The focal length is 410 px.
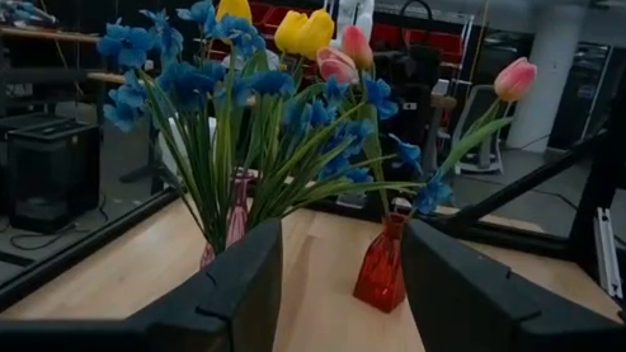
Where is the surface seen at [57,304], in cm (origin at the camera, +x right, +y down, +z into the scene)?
(-27.0, 13.6, 43.2)

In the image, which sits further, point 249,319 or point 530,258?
point 530,258

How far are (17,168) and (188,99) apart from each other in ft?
7.668

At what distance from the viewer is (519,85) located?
44.9 centimetres

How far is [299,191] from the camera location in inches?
12.37

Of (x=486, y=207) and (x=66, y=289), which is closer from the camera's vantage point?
(x=66, y=289)

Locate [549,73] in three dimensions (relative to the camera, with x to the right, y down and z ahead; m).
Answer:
(2.611, -1.139, 4.515)

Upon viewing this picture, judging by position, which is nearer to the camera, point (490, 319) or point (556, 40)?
point (490, 319)

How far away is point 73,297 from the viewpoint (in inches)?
17.50

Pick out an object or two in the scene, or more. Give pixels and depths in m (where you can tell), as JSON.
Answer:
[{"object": "red vase", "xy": [384, 270], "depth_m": 0.512}, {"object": "blue blossoms", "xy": [175, 64]}]

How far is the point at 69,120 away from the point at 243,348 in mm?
2850

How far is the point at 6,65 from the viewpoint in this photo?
3.007 metres

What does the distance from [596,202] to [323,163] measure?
2.107ft

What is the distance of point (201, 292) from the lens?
6.6 centimetres

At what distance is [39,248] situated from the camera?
79.08 inches

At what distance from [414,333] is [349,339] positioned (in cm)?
8.3

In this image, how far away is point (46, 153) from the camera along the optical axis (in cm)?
209.1

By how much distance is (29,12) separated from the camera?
11.185ft
